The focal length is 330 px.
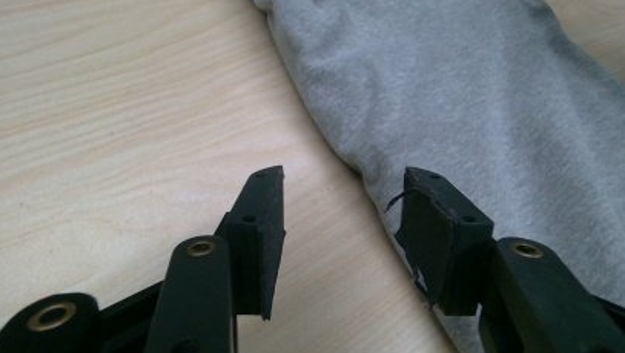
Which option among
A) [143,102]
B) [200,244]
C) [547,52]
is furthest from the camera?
[547,52]

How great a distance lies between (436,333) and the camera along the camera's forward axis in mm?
139

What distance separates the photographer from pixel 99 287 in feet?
0.436

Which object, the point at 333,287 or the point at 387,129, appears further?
the point at 387,129

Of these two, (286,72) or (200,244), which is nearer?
(200,244)

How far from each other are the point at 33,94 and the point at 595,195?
298 millimetres

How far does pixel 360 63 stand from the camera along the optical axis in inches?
7.08

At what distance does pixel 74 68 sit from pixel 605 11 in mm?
401

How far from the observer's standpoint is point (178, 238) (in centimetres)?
14.6

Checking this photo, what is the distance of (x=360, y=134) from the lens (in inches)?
6.50

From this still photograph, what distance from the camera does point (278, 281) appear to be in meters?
0.142

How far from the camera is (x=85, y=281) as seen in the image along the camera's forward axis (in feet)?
0.437

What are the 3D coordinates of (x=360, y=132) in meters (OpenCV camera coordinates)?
(0.024, -0.022, 0.165)

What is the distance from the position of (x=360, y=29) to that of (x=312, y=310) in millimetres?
160

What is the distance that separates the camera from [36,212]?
0.473 feet

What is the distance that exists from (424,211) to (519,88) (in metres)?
0.169

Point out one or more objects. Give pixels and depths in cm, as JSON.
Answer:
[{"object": "shorts", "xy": [482, 94], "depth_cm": 20.0}]

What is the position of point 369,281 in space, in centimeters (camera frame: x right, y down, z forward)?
(2.5, 4.6, 14.6)
